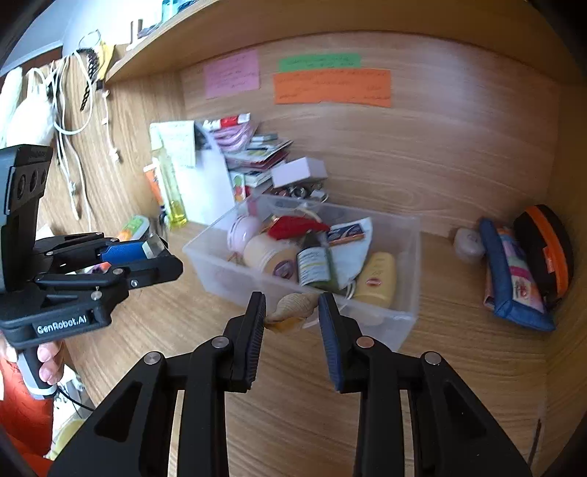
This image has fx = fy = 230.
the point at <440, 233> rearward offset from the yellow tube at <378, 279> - 0.103 m
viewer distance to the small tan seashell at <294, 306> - 0.118 m
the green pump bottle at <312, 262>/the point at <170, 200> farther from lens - The point at <170, 200>
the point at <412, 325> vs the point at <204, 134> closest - The point at <412, 325>
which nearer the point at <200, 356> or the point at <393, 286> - The point at <200, 356>
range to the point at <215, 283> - 0.264 m
